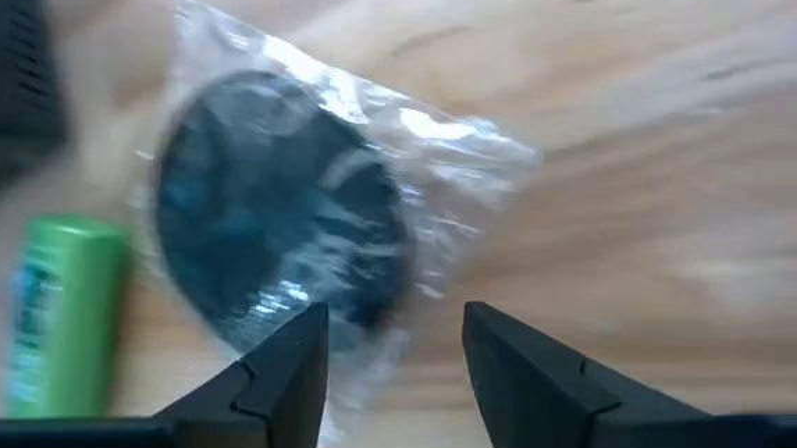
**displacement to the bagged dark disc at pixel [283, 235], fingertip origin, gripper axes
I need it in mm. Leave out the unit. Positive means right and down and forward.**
(-33, -11, +28)

